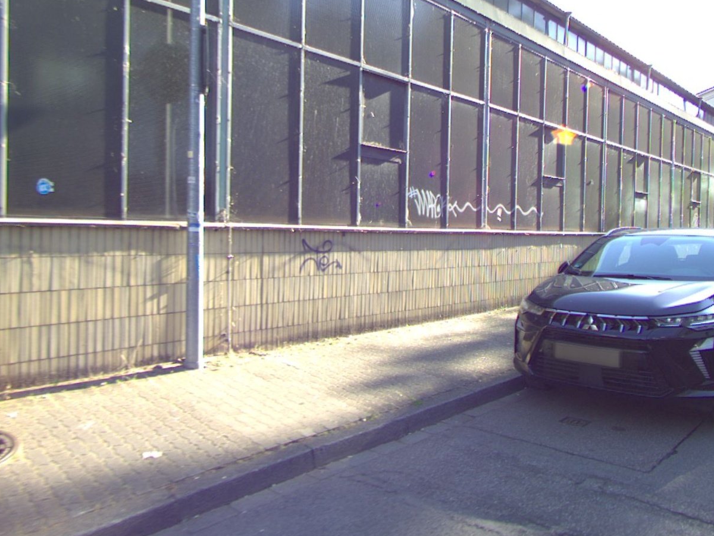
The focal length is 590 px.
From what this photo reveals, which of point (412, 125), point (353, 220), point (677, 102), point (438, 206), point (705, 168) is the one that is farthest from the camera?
point (705, 168)

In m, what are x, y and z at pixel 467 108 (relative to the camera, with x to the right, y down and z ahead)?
(1.64, -2.28, 8.83)

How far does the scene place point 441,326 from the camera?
803 centimetres

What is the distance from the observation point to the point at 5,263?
4227mm

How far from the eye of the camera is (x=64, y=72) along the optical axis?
176 inches

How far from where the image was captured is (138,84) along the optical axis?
194 inches

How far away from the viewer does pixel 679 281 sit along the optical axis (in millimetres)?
5217

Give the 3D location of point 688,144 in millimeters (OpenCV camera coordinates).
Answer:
(9442, -3420, 17499)

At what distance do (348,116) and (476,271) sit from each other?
3371 millimetres

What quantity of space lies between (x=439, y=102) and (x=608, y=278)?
3877 millimetres

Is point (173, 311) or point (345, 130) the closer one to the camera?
point (173, 311)

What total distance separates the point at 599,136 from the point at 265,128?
9.04 m

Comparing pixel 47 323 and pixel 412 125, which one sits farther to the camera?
pixel 412 125

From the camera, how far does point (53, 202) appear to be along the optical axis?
455cm

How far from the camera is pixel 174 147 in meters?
5.29

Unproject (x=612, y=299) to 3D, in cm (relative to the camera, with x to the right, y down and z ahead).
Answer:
(207, 24, 500)

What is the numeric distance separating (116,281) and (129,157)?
40.9 inches

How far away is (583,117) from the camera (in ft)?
39.6

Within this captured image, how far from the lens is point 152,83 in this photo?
5.04 m

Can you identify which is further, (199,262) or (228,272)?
(228,272)

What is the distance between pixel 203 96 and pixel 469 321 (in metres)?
4.81

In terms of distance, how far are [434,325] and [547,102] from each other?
17.1 ft

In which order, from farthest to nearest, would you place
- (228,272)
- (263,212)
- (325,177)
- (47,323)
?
1. (325,177)
2. (263,212)
3. (228,272)
4. (47,323)
